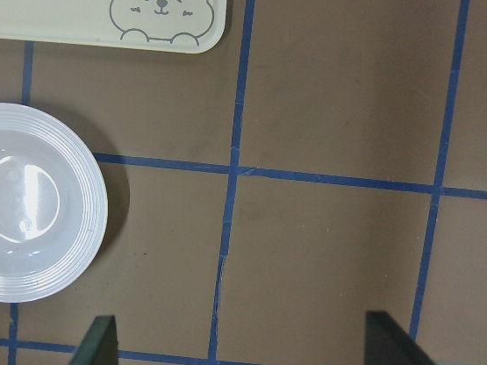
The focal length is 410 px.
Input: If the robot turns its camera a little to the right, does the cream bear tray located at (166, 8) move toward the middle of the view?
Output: No
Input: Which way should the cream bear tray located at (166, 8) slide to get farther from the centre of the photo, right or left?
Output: Left
